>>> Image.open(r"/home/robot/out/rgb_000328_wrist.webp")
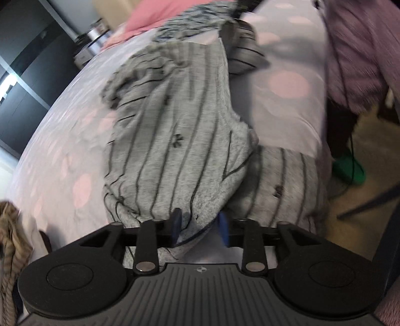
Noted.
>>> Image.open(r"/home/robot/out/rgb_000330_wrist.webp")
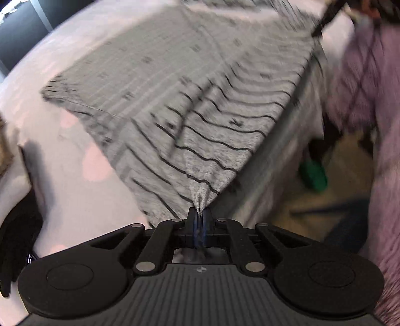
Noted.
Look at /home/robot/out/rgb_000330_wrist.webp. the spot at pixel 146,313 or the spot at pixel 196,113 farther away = spot at pixel 196,113
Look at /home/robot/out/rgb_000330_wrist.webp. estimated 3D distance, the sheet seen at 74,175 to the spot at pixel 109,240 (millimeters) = 242
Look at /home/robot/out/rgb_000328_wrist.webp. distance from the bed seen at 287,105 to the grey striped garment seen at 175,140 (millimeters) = 158
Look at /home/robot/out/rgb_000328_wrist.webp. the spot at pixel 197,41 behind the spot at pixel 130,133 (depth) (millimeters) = 210
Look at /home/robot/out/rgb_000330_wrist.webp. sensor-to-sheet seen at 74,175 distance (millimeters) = 256
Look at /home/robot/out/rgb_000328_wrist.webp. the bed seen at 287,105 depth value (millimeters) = 226
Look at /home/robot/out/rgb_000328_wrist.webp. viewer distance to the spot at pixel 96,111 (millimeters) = 497
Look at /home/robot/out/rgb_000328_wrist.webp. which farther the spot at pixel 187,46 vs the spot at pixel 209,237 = spot at pixel 187,46
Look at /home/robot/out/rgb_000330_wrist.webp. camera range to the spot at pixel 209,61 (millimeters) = 320
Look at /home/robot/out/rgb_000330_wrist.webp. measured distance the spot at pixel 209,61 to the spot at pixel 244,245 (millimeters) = 342
